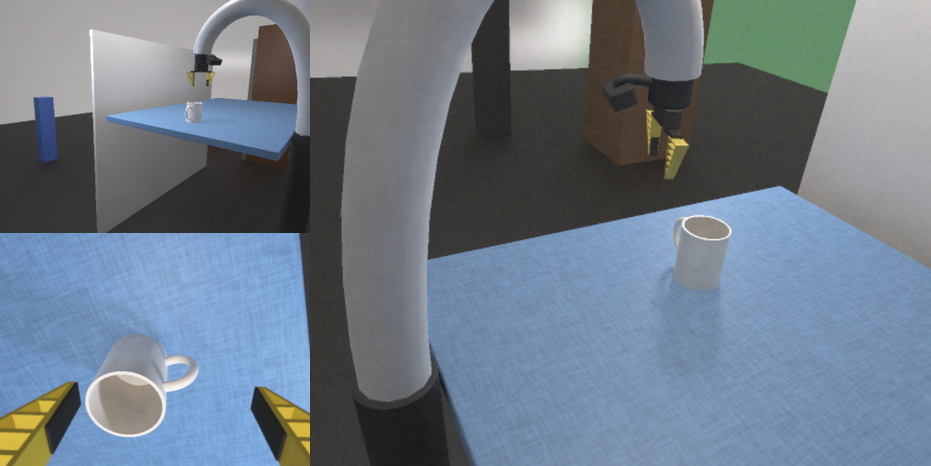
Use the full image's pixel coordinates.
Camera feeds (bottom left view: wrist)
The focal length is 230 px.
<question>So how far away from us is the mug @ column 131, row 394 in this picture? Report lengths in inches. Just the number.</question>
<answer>11.7</answer>
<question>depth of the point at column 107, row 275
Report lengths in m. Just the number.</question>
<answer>0.263</answer>
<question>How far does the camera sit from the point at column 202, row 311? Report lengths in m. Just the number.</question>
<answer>0.273</answer>
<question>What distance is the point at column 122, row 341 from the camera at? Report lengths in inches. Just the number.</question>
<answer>10.9</answer>
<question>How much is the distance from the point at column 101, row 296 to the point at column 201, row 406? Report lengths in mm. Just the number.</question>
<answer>201</answer>
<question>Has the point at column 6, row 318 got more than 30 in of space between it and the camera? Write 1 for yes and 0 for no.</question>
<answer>0</answer>
